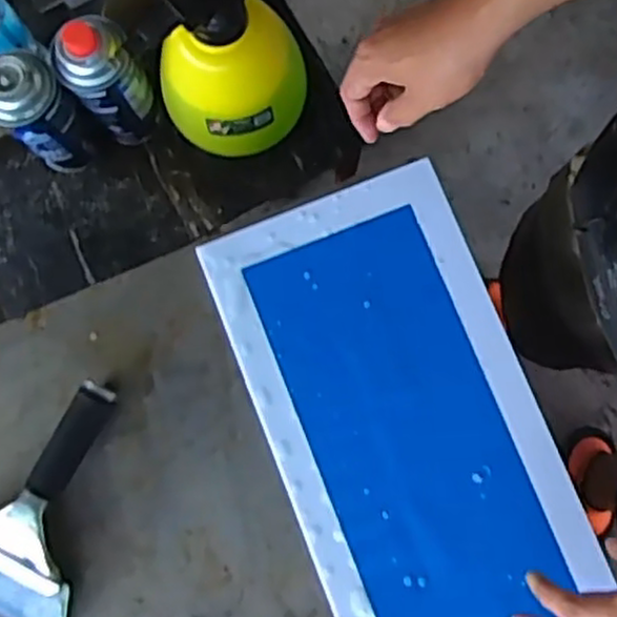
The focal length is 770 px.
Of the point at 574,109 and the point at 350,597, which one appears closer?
the point at 350,597

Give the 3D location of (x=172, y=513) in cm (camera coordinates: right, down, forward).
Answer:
(-10.2, 15.2, 60.0)

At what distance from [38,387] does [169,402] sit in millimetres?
102

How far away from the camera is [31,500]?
0.572m

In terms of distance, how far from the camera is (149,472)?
60.3 cm

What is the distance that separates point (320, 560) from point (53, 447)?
0.697 feet

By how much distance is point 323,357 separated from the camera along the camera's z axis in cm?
60.5

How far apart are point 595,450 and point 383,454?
736 mm

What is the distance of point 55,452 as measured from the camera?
575 millimetres

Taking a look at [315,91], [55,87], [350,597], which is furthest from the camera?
[315,91]

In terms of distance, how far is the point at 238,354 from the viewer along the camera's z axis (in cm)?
60.2

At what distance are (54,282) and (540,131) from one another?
3.078ft

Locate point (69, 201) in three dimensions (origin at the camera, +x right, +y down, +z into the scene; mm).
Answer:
(-246, -111, 790)

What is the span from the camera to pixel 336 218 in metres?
0.611

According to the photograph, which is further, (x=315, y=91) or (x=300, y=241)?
(x=315, y=91)

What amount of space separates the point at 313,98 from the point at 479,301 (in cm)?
29.3

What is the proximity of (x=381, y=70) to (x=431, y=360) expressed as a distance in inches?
8.86

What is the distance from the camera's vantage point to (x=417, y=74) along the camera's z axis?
512 mm

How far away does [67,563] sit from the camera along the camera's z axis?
59.7cm

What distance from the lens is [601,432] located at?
1.328 m

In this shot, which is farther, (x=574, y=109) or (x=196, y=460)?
(x=574, y=109)

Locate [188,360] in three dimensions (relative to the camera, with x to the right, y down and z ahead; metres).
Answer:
(-0.094, 0.039, 0.611)

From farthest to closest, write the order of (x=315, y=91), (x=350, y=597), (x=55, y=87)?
(x=315, y=91) → (x=55, y=87) → (x=350, y=597)
